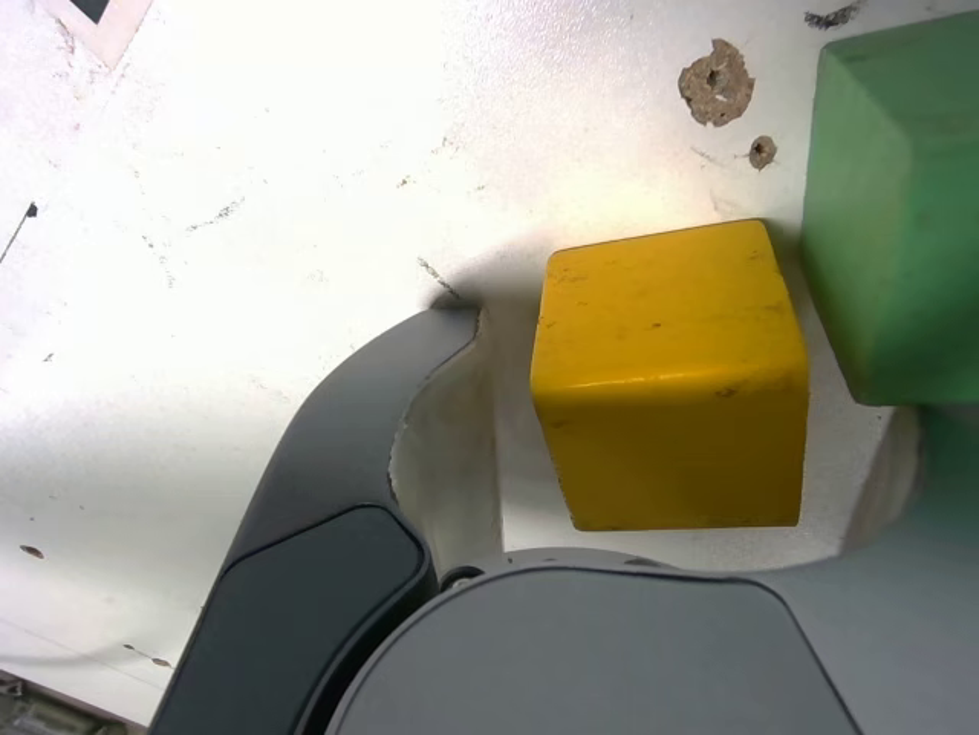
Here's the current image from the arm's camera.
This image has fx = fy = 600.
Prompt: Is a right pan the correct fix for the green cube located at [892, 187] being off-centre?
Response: Yes

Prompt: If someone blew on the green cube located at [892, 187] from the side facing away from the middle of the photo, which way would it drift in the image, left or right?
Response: Left

